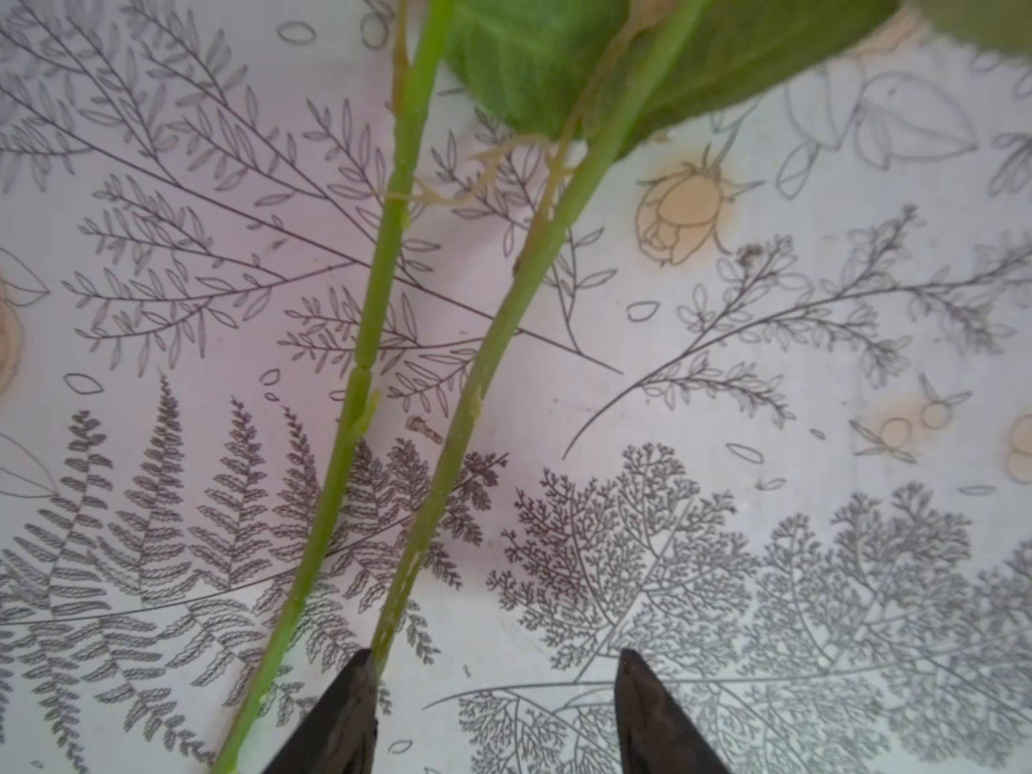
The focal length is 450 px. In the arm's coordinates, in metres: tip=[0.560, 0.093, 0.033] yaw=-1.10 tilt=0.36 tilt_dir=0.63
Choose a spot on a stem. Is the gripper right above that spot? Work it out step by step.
Stem: at (673, 34)
Where the gripper would land: (498, 628)
Error right in the image ≈ 0.035 m
Error up in the image ≈ 0.121 m
Image right, in the arm's axes = (cos(yaw), sin(yaw)) = (cos(-1.10), sin(-1.10)) = (0.454, -0.891)
Image up, in the arm's axes = (-sin(yaw), cos(yaw)) = (0.891, 0.454)
Move = error right × image right + error up × image up = 0.035 × (0.454, -0.891) + 0.121 × (0.891, 0.454) = (0.124, 0.024) m
Target = tip + move = (0.560, 0.093) + (0.124, 0.024) = (0.684, 0.117) m
Distance to move = √(0.124² + 0.024²) = 0.126 m
Lined up (within 0.02 m)? 0.126 ≥ 0.02, so no
